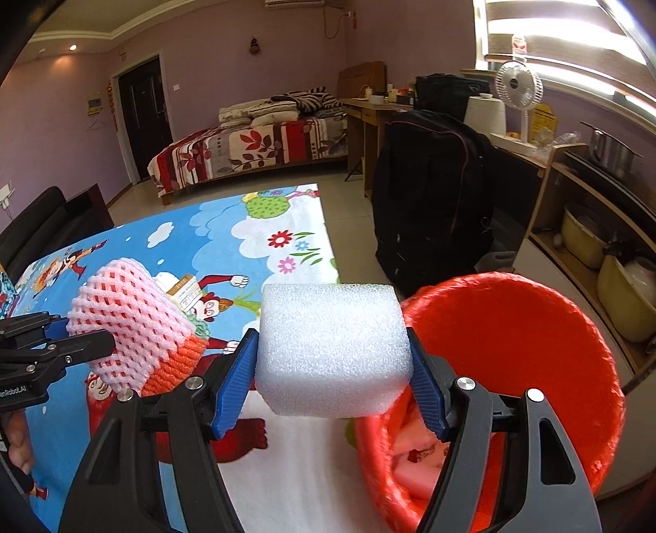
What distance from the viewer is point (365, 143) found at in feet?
5.10

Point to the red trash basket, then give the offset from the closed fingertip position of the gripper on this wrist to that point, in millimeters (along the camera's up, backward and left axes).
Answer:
(512, 352), offset (-65, -113, -225)

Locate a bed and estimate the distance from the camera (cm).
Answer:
(246, 151), 194.2 cm

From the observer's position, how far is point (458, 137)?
56.3 centimetres

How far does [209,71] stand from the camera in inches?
92.97

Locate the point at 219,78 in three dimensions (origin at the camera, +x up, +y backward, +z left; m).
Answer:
(2.644, -2.475, 1.521)

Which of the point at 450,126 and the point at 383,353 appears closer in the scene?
the point at 383,353

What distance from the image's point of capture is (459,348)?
0.892 feet

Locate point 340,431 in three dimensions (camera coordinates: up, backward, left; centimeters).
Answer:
(-12.1, -16.3, -0.7)

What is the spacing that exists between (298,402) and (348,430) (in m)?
0.09

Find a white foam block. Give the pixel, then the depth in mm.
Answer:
(331, 348), 100 mm

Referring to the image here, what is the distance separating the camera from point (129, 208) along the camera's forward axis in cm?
234.1

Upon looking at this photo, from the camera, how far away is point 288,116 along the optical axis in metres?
2.16

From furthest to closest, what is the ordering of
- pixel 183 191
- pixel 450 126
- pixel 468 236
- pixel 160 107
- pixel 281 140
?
pixel 160 107
pixel 183 191
pixel 281 140
pixel 468 236
pixel 450 126

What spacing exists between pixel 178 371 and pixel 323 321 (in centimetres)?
9.6

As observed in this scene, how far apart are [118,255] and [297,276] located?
39.6cm

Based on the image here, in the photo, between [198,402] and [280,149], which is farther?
[280,149]

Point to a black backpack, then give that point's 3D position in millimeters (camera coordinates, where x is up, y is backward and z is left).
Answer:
(431, 196), at (233, -724, -316)

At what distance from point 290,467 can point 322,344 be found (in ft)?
0.40

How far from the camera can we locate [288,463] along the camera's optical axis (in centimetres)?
14.4

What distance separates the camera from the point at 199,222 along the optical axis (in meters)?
0.43
